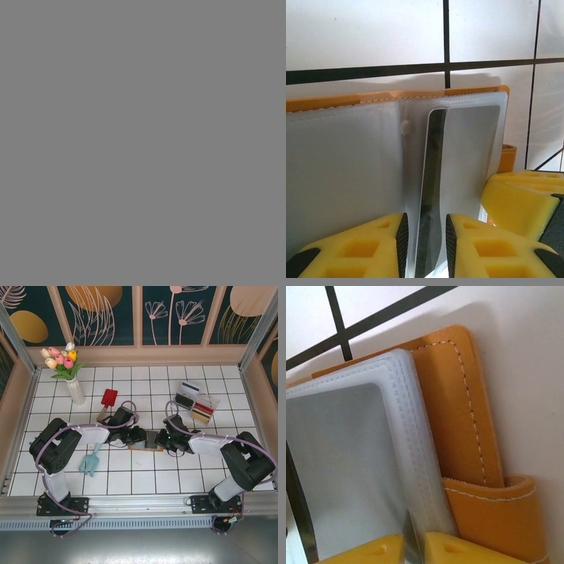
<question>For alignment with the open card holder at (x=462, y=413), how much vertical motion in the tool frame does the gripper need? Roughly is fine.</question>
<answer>up 0.04 m</answer>
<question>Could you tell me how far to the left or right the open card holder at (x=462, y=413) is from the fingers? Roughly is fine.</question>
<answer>right 0.01 m</answer>
